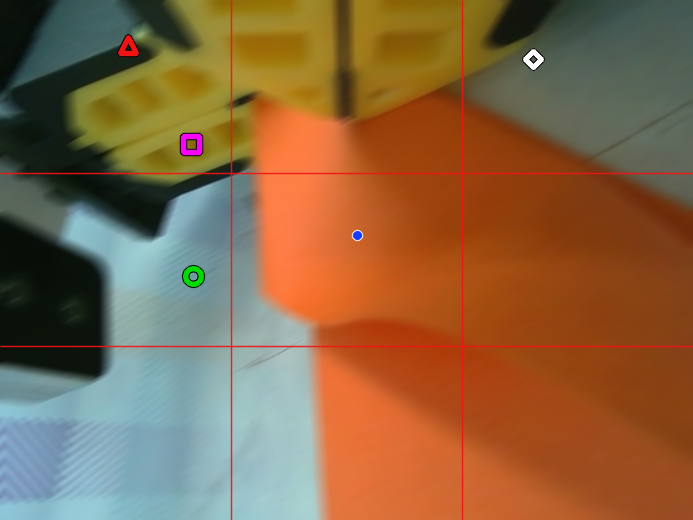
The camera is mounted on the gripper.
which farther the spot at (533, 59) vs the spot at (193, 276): the spot at (193, 276)
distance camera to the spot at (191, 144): 0.131m
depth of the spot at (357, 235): 0.077m
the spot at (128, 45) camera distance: 0.095m
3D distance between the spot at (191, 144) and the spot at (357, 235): 0.078m
